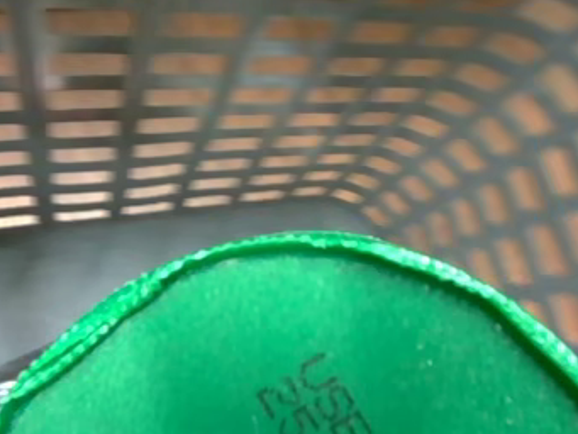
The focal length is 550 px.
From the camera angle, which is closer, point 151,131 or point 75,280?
point 151,131

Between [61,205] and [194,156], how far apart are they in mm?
74

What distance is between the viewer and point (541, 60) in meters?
0.243

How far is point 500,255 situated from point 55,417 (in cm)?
27.7

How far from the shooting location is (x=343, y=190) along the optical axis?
379 millimetres

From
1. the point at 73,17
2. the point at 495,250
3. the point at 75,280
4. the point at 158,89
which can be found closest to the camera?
the point at 73,17

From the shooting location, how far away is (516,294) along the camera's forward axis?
0.966 ft

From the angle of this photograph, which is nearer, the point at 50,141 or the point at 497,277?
the point at 50,141

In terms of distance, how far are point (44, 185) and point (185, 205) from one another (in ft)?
0.289

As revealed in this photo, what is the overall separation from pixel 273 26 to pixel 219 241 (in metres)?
0.181

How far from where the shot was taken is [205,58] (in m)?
0.211

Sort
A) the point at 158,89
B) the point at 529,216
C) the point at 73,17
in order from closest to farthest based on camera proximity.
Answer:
1. the point at 73,17
2. the point at 158,89
3. the point at 529,216

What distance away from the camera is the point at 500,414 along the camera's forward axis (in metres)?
0.060

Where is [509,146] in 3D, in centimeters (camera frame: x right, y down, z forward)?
(11.5, -3.7, 28.0)

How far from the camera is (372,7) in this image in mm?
207

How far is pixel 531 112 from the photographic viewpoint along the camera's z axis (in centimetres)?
26.2

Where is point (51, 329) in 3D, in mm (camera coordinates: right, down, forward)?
(-131, 62, 313)

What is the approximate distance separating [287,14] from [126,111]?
0.079m

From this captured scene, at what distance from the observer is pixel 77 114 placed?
22.1 cm

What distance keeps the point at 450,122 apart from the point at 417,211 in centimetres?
7.4

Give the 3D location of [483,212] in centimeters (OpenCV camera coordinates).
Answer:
(11.1, -0.2, 30.6)

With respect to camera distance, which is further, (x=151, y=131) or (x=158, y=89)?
(x=151, y=131)

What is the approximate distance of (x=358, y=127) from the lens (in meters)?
0.304
